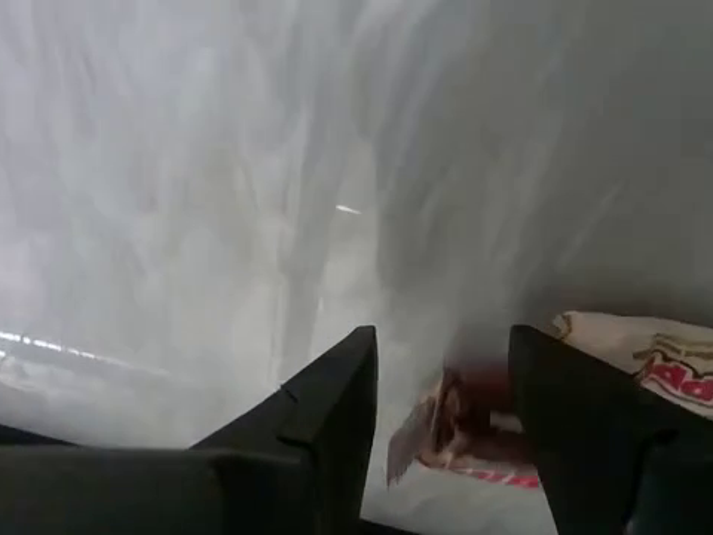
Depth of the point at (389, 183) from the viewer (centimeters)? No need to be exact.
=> 12 cm.
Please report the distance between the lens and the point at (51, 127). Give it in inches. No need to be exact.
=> 5 in.
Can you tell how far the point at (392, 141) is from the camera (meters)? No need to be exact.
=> 0.11 m.
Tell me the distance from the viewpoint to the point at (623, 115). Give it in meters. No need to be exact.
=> 0.09 m.
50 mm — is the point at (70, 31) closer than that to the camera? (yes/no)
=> No.
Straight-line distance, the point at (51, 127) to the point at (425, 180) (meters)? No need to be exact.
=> 0.09 m.
